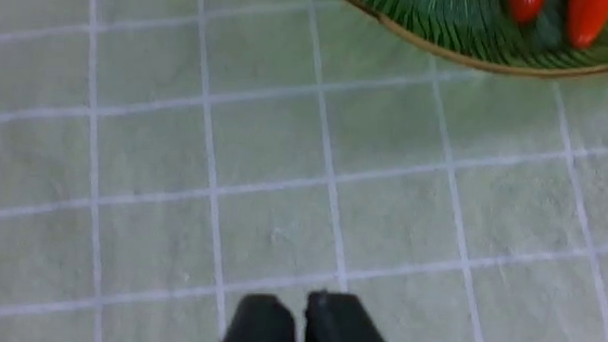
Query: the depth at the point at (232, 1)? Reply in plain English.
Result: Seen from the camera, the point at (232, 1) lies at a depth of 42 centimetres.
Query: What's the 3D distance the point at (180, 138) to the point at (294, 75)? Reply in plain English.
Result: The straight-line distance between the point at (180, 138) and the point at (294, 75) is 5 centimetres.
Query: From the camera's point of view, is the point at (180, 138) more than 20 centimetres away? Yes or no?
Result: yes
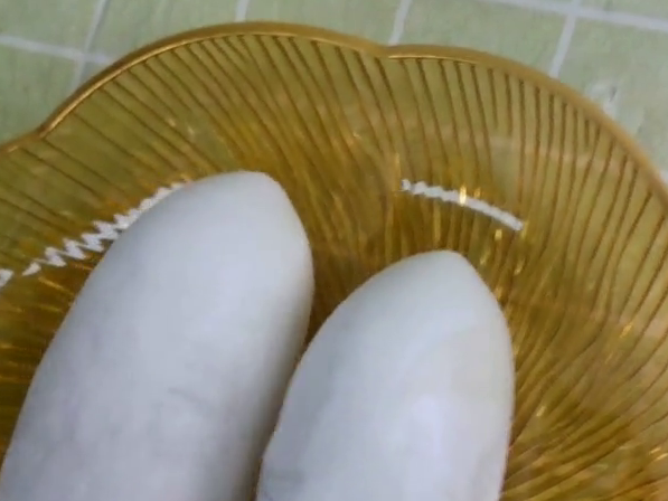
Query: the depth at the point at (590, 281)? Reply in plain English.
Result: Seen from the camera, the point at (590, 281) lies at a depth of 24 centimetres.
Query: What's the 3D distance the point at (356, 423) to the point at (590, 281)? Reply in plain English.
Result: The straight-line distance between the point at (356, 423) and the point at (590, 281) is 7 centimetres.
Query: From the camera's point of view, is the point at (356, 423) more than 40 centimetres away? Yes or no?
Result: no
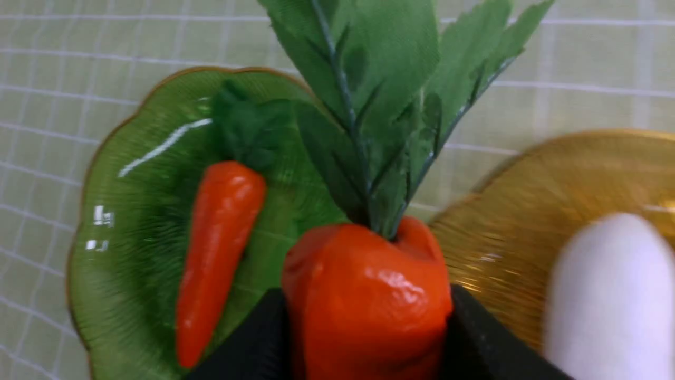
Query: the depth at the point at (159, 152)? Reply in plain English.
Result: Seen from the camera, the point at (159, 152) lies at a depth of 37 centimetres.
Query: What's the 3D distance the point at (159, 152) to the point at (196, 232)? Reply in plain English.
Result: The straight-line distance between the point at (159, 152) and the point at (196, 232) is 8 centimetres.
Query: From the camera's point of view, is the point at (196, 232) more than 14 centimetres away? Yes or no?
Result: yes
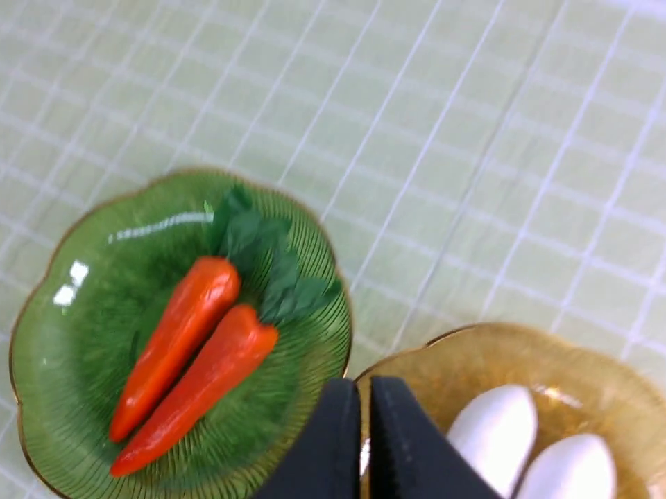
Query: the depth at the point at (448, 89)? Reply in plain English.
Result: Seen from the camera, the point at (448, 89) lies at a depth of 55 centimetres.
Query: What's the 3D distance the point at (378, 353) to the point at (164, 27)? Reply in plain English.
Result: The straight-line distance between the point at (378, 353) and the point at (164, 27) is 39 centimetres.
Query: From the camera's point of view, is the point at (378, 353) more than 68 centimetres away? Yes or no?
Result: no
